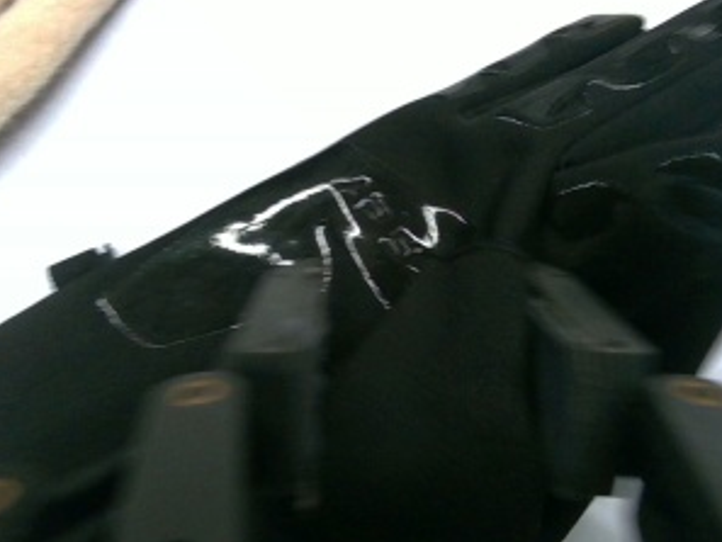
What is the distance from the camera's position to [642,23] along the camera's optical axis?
0.14m

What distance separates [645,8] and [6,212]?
183 mm

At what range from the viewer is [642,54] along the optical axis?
0.12 m

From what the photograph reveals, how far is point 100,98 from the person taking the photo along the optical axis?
145 millimetres

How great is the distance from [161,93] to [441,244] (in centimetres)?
9.3

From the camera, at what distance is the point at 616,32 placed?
0.432ft

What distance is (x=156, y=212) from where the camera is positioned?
130 millimetres

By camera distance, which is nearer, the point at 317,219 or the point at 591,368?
the point at 591,368

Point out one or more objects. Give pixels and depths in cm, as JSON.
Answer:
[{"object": "glove", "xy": [220, 285], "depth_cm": 10.1}]

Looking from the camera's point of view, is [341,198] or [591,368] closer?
[591,368]

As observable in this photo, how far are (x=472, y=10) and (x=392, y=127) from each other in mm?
61

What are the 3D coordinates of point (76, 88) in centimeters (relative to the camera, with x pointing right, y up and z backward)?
(-7.8, 5.0, -14.6)

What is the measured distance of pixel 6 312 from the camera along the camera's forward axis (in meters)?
0.12

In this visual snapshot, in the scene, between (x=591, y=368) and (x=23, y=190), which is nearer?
(x=591, y=368)

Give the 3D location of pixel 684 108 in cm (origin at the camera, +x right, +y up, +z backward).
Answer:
(7.2, 3.6, -11.6)

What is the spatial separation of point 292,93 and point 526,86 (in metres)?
0.06

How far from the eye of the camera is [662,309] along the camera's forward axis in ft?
0.32

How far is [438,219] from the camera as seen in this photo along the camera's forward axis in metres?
0.11
